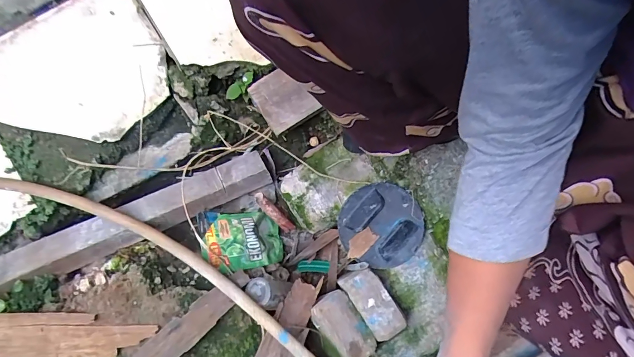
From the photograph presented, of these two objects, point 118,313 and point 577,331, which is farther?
point 118,313

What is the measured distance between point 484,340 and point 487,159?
0.16 metres

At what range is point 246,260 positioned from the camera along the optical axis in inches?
24.03

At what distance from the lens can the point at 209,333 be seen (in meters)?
0.54

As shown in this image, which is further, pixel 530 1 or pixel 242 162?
pixel 242 162

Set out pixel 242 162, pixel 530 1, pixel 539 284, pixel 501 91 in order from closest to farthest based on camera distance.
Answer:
1. pixel 530 1
2. pixel 501 91
3. pixel 539 284
4. pixel 242 162

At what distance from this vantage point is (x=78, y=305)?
1.739ft

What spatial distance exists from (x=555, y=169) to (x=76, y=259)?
64.6 centimetres

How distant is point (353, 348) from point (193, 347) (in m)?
0.23

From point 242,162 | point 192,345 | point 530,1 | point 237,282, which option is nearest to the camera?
point 530,1

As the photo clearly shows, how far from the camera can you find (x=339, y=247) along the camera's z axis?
71.9 centimetres

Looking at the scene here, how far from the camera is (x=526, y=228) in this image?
1.063 ft

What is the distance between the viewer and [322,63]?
0.27 meters

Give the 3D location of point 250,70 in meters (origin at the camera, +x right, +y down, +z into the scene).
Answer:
(-0.108, -0.176, 0.595)

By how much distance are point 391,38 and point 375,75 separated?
29 mm

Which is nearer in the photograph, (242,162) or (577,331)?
(577,331)

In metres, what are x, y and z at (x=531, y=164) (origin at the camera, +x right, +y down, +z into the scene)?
(0.181, -0.012, 0.310)

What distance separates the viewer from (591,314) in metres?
0.34

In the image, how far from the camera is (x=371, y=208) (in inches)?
23.87

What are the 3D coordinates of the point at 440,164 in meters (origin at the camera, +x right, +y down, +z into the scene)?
(0.200, -0.023, 0.596)

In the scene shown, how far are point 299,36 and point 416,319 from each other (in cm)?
50.8

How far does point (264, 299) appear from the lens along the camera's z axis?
22.04 inches

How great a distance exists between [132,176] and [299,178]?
27.8 centimetres
